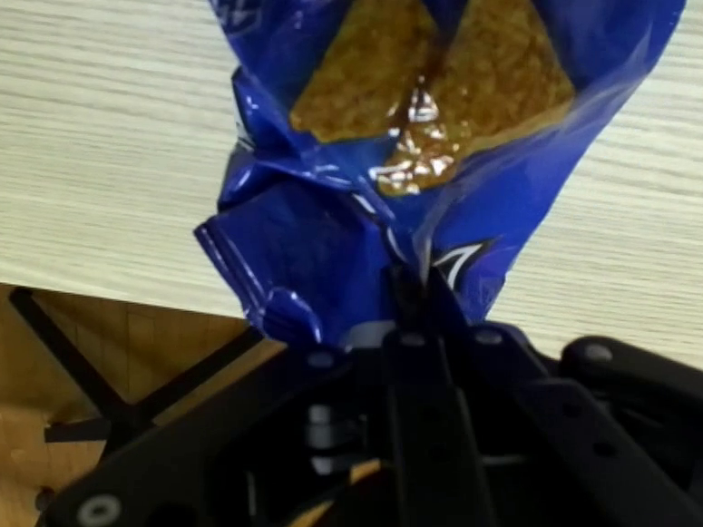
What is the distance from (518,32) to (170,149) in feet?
0.48

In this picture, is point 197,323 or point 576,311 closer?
point 576,311

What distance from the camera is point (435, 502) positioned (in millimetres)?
79

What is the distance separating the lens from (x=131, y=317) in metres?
1.40

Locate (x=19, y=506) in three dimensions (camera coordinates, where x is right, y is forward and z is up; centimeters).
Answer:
(-102.4, 198.8, -75.1)

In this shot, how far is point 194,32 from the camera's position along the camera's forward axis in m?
0.21

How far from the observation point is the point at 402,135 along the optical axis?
13.1cm

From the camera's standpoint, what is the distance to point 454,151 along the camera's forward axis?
132 mm

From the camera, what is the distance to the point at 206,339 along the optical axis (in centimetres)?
143.1

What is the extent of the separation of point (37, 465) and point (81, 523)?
2006 mm

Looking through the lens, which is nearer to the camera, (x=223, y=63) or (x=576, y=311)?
(x=223, y=63)

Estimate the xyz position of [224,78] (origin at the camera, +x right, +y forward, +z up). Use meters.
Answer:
(-0.043, 0.218, 0.062)

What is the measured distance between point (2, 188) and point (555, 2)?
8.70 inches

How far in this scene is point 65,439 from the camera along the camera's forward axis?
1.59m

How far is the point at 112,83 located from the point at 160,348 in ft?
4.31

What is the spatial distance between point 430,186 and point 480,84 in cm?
2.2

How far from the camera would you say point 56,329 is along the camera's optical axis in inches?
53.71

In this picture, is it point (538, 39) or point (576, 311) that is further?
point (576, 311)

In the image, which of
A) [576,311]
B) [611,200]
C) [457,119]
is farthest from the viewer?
[576,311]

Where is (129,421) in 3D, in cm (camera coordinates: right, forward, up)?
(-46.7, 136.8, -33.2)

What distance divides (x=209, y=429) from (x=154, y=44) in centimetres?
15.4

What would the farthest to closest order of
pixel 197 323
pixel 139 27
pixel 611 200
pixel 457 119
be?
pixel 197 323, pixel 611 200, pixel 139 27, pixel 457 119

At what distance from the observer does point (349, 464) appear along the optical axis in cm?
12.1
